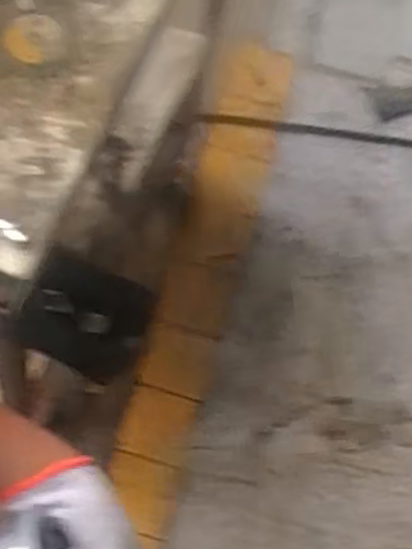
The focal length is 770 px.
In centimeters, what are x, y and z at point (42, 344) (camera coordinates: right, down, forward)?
(-24.3, 10.3, 112.4)

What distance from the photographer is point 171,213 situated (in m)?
1.809

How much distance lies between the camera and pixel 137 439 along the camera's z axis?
1.571 meters

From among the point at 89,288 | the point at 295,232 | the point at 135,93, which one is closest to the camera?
the point at 89,288

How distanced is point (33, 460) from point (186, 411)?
1.106 metres

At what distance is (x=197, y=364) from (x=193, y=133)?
1.795 ft

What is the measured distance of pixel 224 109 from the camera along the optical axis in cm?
187.9

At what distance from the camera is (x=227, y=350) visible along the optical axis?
171.5 centimetres

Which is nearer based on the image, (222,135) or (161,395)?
(161,395)

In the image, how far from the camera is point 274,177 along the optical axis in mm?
1866

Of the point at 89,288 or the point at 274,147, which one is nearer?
the point at 89,288

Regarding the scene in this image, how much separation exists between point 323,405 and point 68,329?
0.731m

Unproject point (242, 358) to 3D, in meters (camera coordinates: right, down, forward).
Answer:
(0.080, 0.186, 1.710)

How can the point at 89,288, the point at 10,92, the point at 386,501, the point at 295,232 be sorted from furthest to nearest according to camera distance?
the point at 295,232
the point at 386,501
the point at 89,288
the point at 10,92

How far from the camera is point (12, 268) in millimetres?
787

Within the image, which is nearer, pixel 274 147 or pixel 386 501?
pixel 386 501

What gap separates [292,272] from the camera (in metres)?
1.790

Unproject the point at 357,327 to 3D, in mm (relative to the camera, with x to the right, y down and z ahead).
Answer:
(328, 121, 1749)

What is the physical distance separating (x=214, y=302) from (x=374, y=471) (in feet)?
1.638

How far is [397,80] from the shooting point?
197.5cm

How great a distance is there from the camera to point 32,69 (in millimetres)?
890

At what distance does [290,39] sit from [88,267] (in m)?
1.015

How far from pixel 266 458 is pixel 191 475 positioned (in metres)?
0.165
